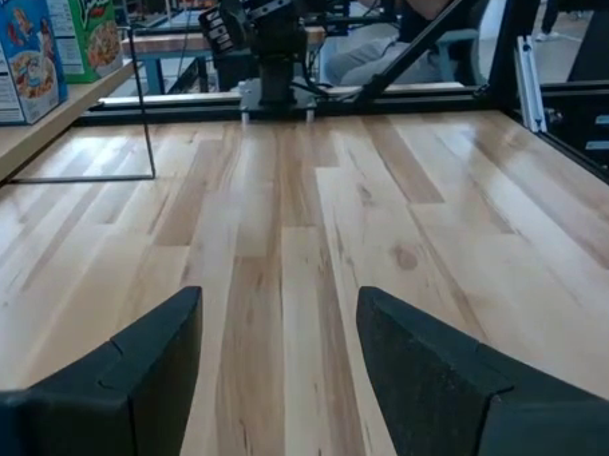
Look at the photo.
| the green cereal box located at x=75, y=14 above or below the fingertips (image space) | above |
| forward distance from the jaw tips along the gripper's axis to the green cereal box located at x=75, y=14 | 0.310 m |
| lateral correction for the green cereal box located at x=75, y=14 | left |
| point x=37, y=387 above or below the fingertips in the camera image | below |
